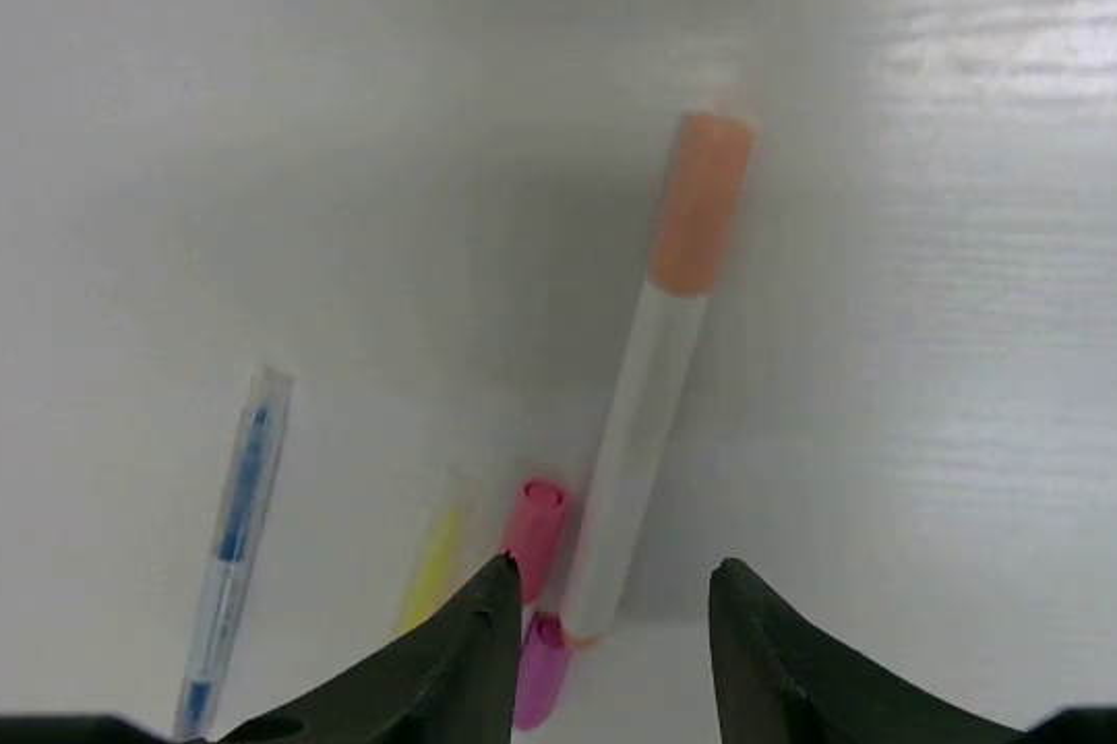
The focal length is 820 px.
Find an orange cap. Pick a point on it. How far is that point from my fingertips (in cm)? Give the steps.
Where the fingertips would meet: at (614, 575), depth ≈ 14.9 cm
Orange cap: at (712, 151), depth ≈ 14.3 cm
Forward = object depth - fingertip depth = 14.3 - 14.9 = -0.6 cm
Right of the fingertips ≈ 1.7 cm
Down from the fingertips ≈ -7.5 cm
Straight-line distance = √(forward² + right² + down²) = √((-0.6)² + 1.7² + (-7.5)²) = 7.7 cm
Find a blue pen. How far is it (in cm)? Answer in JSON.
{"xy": [245, 499], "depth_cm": 20.0}
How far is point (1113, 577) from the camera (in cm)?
17.1
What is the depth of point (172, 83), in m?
0.156
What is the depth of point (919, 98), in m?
0.136
